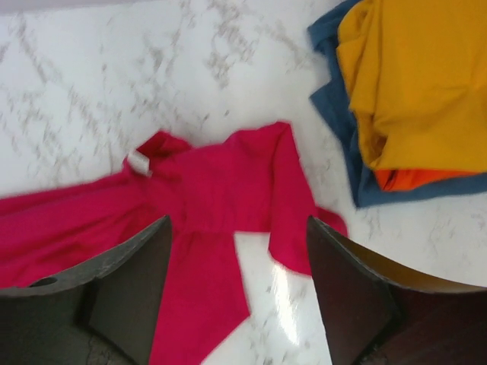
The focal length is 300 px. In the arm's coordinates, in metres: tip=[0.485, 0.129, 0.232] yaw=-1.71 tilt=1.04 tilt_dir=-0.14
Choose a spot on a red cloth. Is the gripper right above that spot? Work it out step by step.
Red cloth: at (244, 182)
Where the gripper would land: (239, 230)
Error right in the image ≈ 0.005 m
Error up in the image ≈ 0.049 m
Image right, in the arm's axes = (cos(yaw), sin(yaw)) = (cos(-1.71), sin(-1.71)) = (-0.139, -0.990)
Image up, in the arm's axes = (-sin(yaw), cos(yaw)) = (0.990, -0.139)
Move = error right × image right + error up × image up = 0.005 × (-0.139, -0.990) + 0.049 × (0.990, -0.139) = (0.048, -0.012) m
New position = tip + move = (0.485, 0.129) + (0.048, -0.012) = (0.533, 0.117) m
Distance to move = √(0.048² + (-0.012)²) = 0.049 m
Lined up (within 0.02 m)? 0.049 ≥ 0.02, so no
